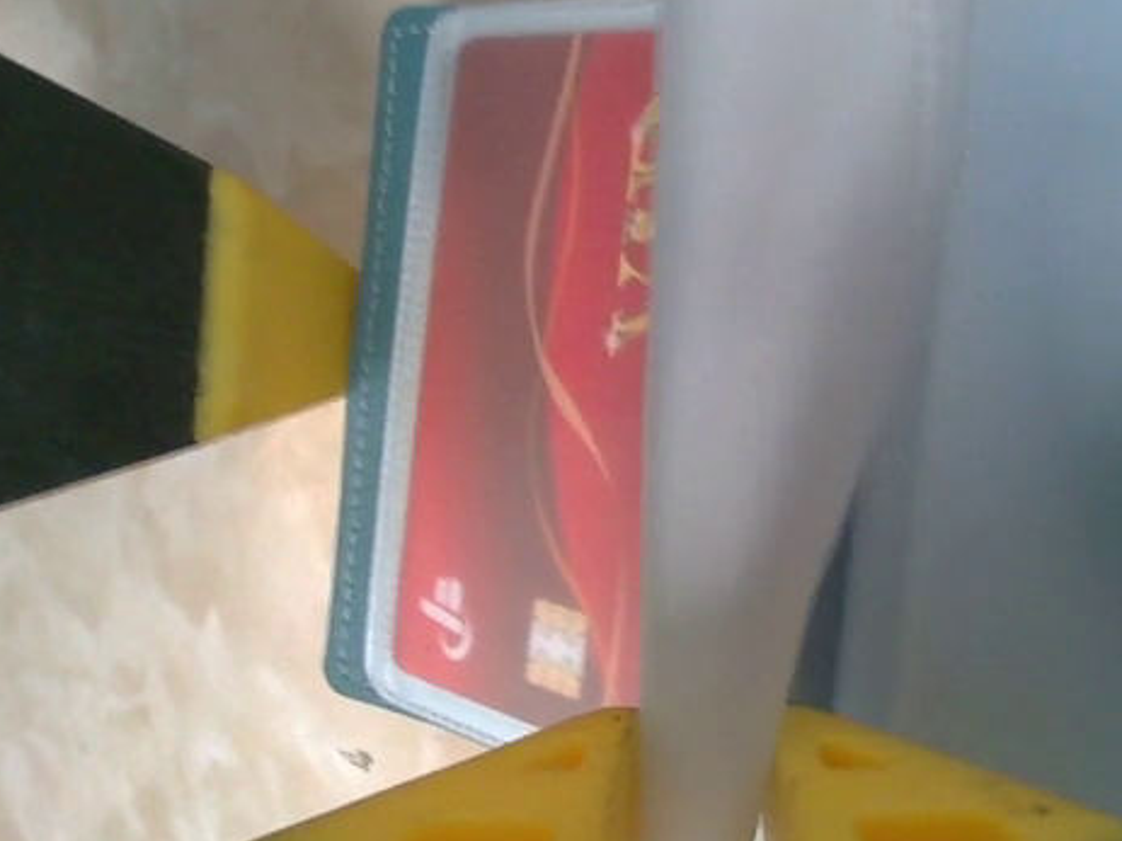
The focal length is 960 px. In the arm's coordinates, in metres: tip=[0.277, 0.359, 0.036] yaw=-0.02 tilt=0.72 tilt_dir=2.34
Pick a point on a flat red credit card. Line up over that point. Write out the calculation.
Flat red credit card: at (517, 442)
Where the gripper would land: (704, 753)
Gap right in the image: about -0.033 m
Gap up in the image: about 0.030 m
Image right, in the arm's axes = (cos(yaw), sin(yaw)) = (cos(-0.02), sin(-0.02)) = (1.000, -0.020)
Image up, in the arm's axes = (-sin(yaw), cos(yaw)) = (0.020, 1.000)
Move = gap right * image right + gap up * image up = -0.033 * (1.000, -0.020) + 0.030 * (0.020, 1.000) = (-0.032, 0.031) m
New position = tip + move = (0.277, 0.359) + (-0.032, 0.031) = (0.245, 0.390) m
Distance to move = sqrt((-0.032)^2 + 0.031^2) = 0.045 m
Lined up before moving (within 0.02 m)? 0.045 >= 0.02, so no
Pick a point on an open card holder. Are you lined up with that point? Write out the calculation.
Open card holder: at (1086, 166)
Where the gripper would land: (704, 753)
Gap right in the image: about 0.034 m
Gap up in the image: about 0.057 m
Image right, in the arm's axes = (cos(yaw), sin(yaw)) = (cos(-0.02), sin(-0.02)) = (1.000, -0.020)
Image up, in the arm's axes = (-sin(yaw), cos(yaw)) = (0.020, 1.000)
Move = gap right * image right + gap up * image up = 0.034 * (1.000, -0.020) + 0.057 * (0.020, 1.000) = (0.035, 0.056) m
New position = tip + move = (0.277, 0.359) + (0.035, 0.056) = (0.312, 0.415) m
Distance to move = sqrt(0.035^2 + 0.056^2) = 0.066 m
Lined up (within 0.02 m)? 0.066 >= 0.02, so no
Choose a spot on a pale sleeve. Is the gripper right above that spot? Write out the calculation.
Pale sleeve: at (771, 287)
Where the gripper would land: (704, 753)
Gap right in the image: about 0.002 m
Gap up in the image: about 0.047 m
Image right, in the arm's axes = (cos(yaw), sin(yaw)) = (cos(-0.02), sin(-0.02)) = (1.000, -0.020)
Image up, in the arm's axes = (-sin(yaw), cos(yaw)) = (0.020, 1.000)
Move = gap right * image right + gap up * image up = 0.002 * (1.000, -0.020) + 0.047 * (0.020, 1.000) = (0.003, 0.047) m
New position = tip + move = (0.277, 0.359) + (0.003, 0.047) = (0.280, 0.406) m
Distance to move = sqrt(0.003^2 + 0.047^2) = 0.047 m
Lined up (within 0.02 m)? 0.047 >= 0.02, so no
